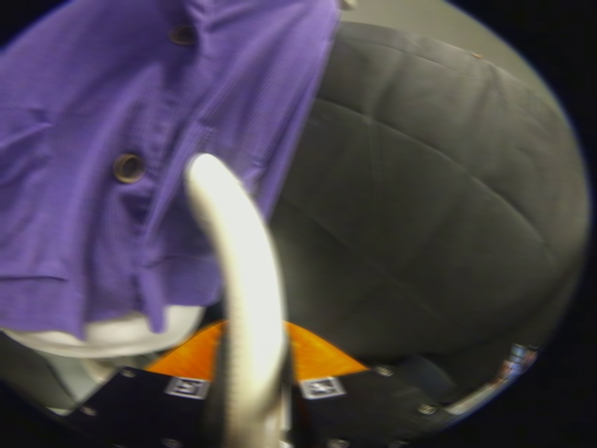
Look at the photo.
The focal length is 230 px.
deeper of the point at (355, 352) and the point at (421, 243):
point at (355, 352)
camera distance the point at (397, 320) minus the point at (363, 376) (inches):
19.0
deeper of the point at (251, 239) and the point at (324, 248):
point at (324, 248)
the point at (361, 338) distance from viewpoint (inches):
23.5
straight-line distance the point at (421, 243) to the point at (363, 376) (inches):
20.6
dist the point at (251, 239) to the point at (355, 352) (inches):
27.9
